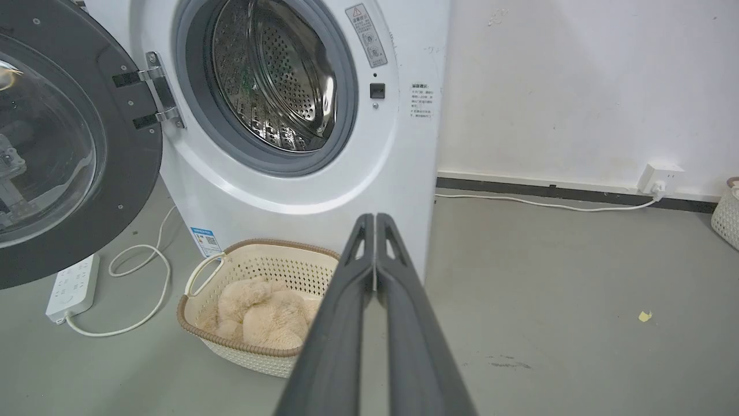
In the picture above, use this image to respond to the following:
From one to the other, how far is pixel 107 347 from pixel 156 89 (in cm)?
58.0

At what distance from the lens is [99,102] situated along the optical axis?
442 millimetres

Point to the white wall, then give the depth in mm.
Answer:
[577,87], 790 mm

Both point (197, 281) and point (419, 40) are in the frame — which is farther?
point (197, 281)

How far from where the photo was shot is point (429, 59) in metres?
0.367

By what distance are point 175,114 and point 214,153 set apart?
0.099 m

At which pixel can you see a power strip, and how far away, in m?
[72,286], 0.733 m

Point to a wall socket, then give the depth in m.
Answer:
[660, 176], 0.825 m

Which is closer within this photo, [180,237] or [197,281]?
[197,281]

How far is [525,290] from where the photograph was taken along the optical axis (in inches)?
27.19

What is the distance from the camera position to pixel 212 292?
59.3 centimetres

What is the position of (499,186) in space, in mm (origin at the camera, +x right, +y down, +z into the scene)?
(473, -62, 1018)

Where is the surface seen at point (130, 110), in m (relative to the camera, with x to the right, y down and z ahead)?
(-0.412, -0.163, 0.481)

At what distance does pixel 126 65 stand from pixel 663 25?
1.177 m

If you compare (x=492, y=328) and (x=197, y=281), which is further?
(x=197, y=281)

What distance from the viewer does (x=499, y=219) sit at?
918 mm

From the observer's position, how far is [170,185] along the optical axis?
64.9 cm

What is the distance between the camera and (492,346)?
58.4 cm

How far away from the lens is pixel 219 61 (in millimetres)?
563

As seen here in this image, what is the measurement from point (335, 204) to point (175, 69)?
37.4cm
